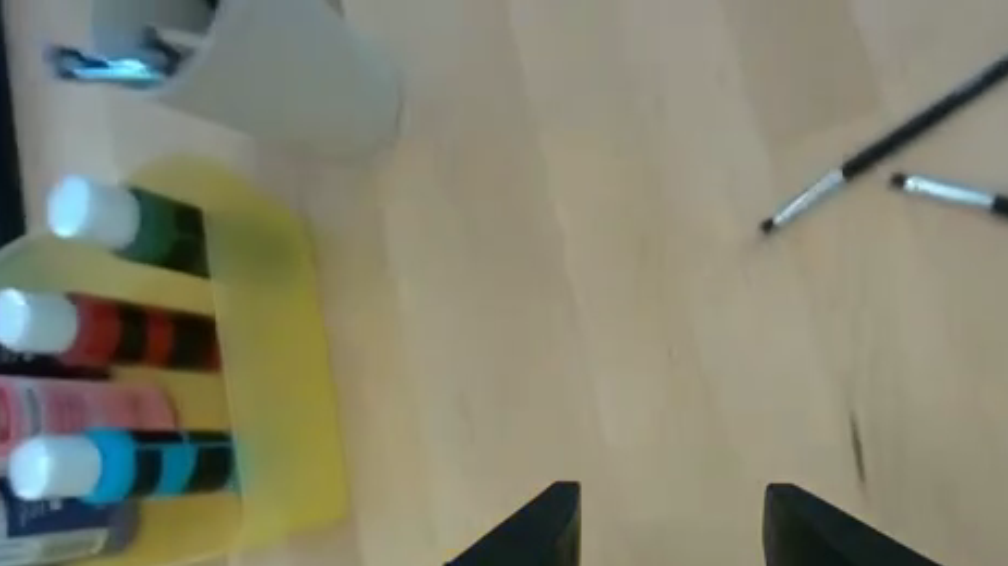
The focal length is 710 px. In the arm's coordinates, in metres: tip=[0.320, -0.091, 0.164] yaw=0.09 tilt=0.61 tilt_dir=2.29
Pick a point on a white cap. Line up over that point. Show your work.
White cap: at (55, 460)
Spot straight below the gripper: (806, 495)
Error right in the picture ≈ -0.289 m
Error up in the picture ≈ 0.016 m
Picture right, in the arm's axes = (cos(yaw), sin(yaw)) = (cos(0.09), sin(0.09)) = (0.996, 0.090)
Picture up, in the arm's axes = (-sin(yaw), cos(yaw)) = (-0.090, 0.996)
Move = error right × picture right + error up × picture up = -0.289 × (0.996, 0.090) + 0.016 × (-0.090, 0.996) = (-0.289, -0.010) m
Goal = tip + move = (0.320, -0.091) + (-0.289, -0.010) = (0.031, -0.101) m
Length of the move = √((-0.289)² + (-0.010)²) = 0.289 m
Lined up already (within 0.02 m)? 0.289 ≥ 0.02, so no
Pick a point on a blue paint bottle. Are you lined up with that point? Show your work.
Blue paint bottle: at (103, 466)
Spot straight below the gripper: (806, 495)
Error right in the picture ≈ -0.286 m
Error up in the picture ≈ 0.014 m
Picture right, in the arm's axes = (cos(yaw), sin(yaw)) = (cos(0.09), sin(0.09)) = (0.996, 0.090)
Picture up, in the arm's axes = (-sin(yaw), cos(yaw)) = (-0.090, 0.996)
Move = error right × picture right + error up × picture up = -0.286 × (0.996, 0.090) + 0.014 × (-0.090, 0.996) = (-0.286, -0.012) m
Goal = tip + move = (0.320, -0.091) + (-0.286, -0.012) = (0.034, -0.103) m
Length of the move = √((-0.286)² + (-0.012)²) = 0.286 m
Lined up (within 0.02 m)? 0.286 ≥ 0.02, so no
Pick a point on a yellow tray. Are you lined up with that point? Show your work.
Yellow tray: at (273, 397)
Spot straight below the gripper: (806, 495)
Error right in the picture ≈ -0.225 m
Error up in the picture ≈ 0.044 m
Picture right, in the arm's axes = (cos(yaw), sin(yaw)) = (cos(0.09), sin(0.09)) = (0.996, 0.090)
Picture up, in the arm's axes = (-sin(yaw), cos(yaw)) = (-0.090, 0.996)
Move = error right × picture right + error up × picture up = -0.225 × (0.996, 0.090) + 0.044 × (-0.090, 0.996) = (-0.228, 0.024) m
Goal = tip + move = (0.320, -0.091) + (-0.228, 0.024) = (0.092, -0.067) m
Length of the move = √((-0.228)² + 0.024²) = 0.229 m
Lined up (within 0.02 m)? 0.229 ≥ 0.02, so no
